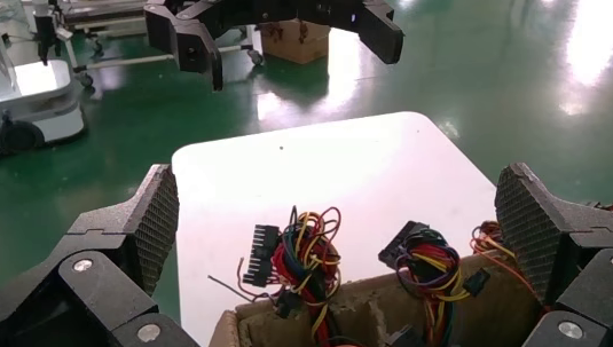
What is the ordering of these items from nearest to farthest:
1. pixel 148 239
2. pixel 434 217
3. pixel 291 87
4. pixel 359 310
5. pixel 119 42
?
1. pixel 148 239
2. pixel 359 310
3. pixel 434 217
4. pixel 291 87
5. pixel 119 42

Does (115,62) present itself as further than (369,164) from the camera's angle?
Yes

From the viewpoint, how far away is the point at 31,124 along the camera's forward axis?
6.806 feet

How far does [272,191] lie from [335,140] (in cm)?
19.4

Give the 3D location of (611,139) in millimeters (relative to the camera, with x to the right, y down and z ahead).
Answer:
(1214, -138, 1986)

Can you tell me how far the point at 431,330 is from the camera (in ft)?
1.26

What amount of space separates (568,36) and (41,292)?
3.28 meters

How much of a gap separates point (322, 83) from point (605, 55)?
1.54 metres

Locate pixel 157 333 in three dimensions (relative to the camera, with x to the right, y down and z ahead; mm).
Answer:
(-24, 26, 82)

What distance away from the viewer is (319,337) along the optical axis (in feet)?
1.22

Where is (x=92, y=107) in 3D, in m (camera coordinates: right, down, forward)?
(-1.037, -0.323, 2.388)

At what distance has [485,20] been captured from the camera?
309.5cm

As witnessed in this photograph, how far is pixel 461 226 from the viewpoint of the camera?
0.76 m

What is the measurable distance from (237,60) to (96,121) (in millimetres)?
831

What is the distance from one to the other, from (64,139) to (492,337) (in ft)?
7.02

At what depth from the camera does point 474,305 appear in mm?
410

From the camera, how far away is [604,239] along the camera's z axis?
0.11 m

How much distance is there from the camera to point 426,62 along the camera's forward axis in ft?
8.56

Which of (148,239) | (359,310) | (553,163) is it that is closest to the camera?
(148,239)

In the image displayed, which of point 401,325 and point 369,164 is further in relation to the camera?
point 369,164

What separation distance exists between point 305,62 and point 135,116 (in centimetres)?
89.4

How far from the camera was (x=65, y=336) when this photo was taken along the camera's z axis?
9.8 centimetres

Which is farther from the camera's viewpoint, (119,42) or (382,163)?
(119,42)
